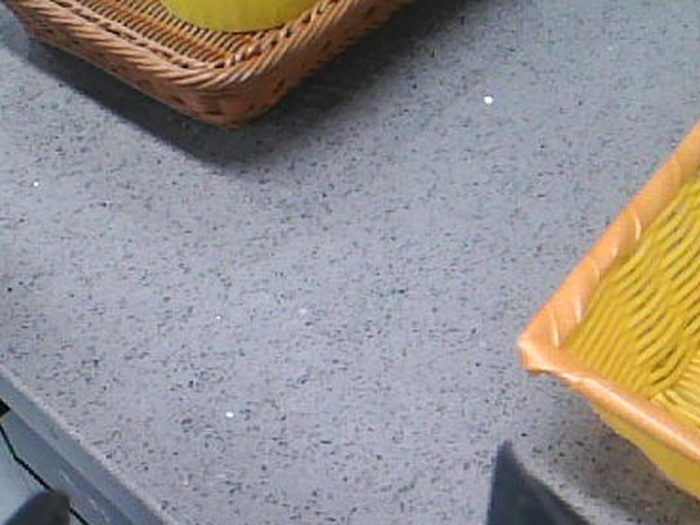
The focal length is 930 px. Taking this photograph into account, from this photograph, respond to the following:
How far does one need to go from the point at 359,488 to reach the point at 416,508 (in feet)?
0.075

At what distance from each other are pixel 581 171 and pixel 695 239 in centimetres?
10.3

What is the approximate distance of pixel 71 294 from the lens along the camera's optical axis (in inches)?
16.74

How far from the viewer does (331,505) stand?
13.93 inches

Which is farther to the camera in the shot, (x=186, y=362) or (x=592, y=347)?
(x=186, y=362)

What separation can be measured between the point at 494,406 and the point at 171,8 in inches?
12.53

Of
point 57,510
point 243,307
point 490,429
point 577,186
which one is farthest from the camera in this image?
point 577,186

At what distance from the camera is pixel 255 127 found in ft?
1.661

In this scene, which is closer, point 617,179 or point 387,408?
point 387,408

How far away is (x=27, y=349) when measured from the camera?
403 mm

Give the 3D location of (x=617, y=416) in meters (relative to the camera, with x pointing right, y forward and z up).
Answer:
(0.083, 0.300, -0.048)

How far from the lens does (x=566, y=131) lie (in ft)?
1.647

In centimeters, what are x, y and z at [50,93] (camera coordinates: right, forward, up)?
(-17.2, 53.0, 9.7)

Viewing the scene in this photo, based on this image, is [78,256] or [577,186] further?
[577,186]

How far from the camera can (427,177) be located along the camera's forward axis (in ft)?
1.574

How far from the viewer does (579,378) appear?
0.992ft

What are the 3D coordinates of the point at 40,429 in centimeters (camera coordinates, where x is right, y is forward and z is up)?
(-13.6, 39.9, -7.3)

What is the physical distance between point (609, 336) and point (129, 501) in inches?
7.63

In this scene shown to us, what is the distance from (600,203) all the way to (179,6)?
0.867 feet

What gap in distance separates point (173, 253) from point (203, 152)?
7.3cm

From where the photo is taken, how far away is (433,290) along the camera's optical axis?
16.84 inches

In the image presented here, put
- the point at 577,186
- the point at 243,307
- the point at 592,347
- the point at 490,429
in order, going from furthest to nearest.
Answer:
the point at 577,186, the point at 243,307, the point at 490,429, the point at 592,347

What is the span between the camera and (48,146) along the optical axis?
19.57 inches
